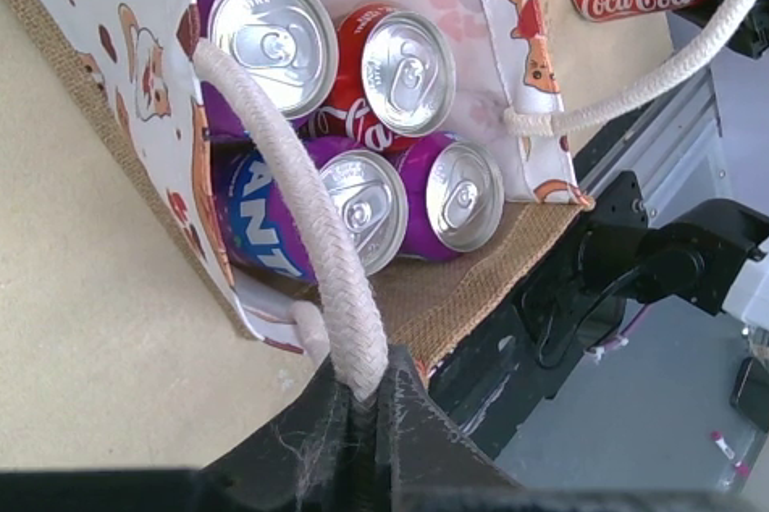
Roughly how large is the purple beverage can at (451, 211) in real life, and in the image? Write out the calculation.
True span ≈ 5.9 cm
Opposite edges: (443, 132), (456, 256)
Span in the image = √((456 - 443)² + (256 - 132)²) = 125 px
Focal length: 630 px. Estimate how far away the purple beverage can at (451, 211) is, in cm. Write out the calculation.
Distance = focal length · true span / span in the image = 630 · 5.9 / 125 = 29.7 cm
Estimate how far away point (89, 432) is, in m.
0.31
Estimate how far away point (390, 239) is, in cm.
27.5
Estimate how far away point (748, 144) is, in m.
0.72
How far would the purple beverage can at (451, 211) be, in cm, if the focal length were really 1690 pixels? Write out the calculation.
Distance = focal length · true span / span in the image = 1690 · 5.9 / 125 = 79.8 cm
